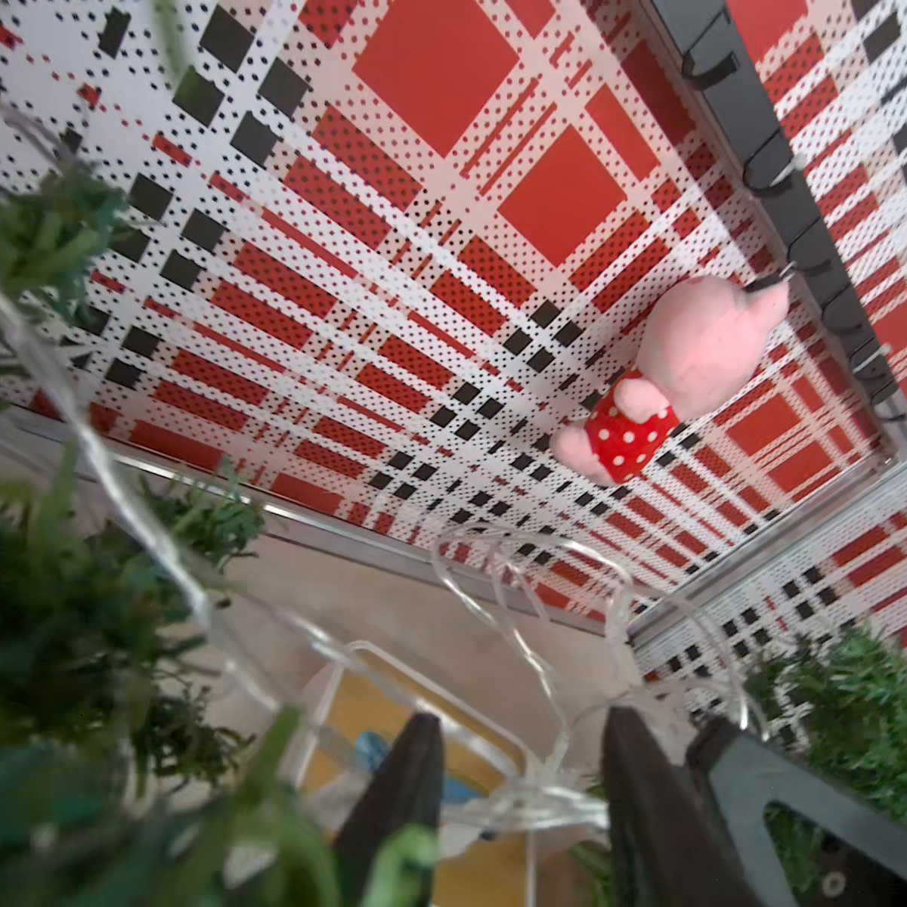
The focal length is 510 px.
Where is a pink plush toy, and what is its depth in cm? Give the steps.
Location: (712, 323)
Edges: (640, 347), (718, 407)
Apparent size = sqrt((718 - 640)^2 + (407 - 347)^2) = 98 px
Physical size ≈ 7.4 cm
Depth = focal length * physical size / apparent size = 510 * 7.4 / 98 = 38.5 cm
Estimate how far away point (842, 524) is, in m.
0.695
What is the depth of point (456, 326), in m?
0.420
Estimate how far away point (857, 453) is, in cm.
66.6
